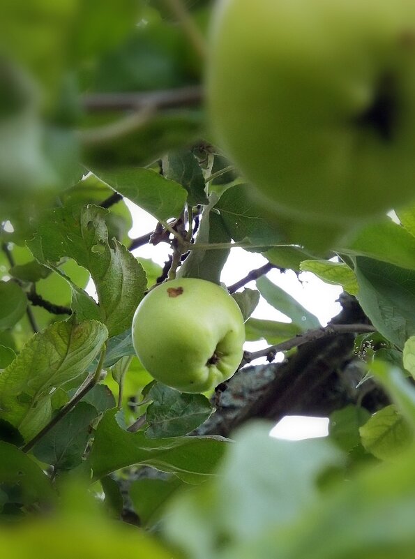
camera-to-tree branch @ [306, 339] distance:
79.8 centimeters
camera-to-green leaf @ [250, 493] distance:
36.5 centimeters
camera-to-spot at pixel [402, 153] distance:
38.7 centimeters
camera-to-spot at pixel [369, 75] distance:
37.6 centimeters
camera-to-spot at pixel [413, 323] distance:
66.8 centimeters
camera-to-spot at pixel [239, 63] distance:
37.2 centimeters
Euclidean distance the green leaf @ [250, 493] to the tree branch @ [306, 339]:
43.8 centimeters
